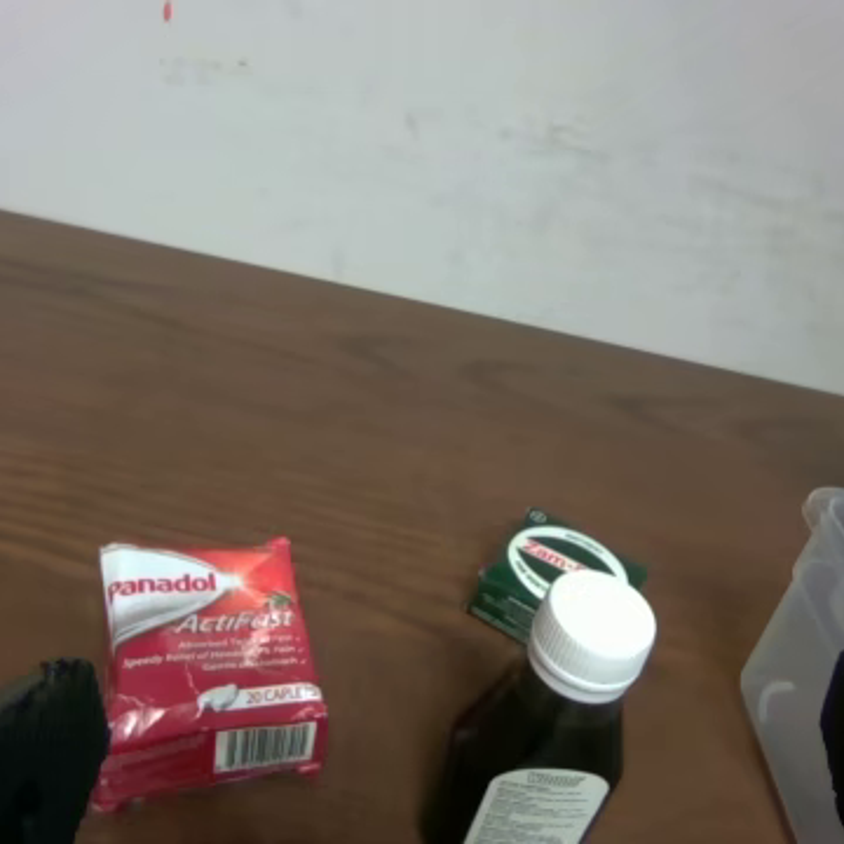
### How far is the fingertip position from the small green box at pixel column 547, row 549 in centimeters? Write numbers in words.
Twenty-six centimetres

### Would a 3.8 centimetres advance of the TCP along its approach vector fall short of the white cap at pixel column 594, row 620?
Yep

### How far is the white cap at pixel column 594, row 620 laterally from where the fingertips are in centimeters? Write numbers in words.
Right by four centimetres

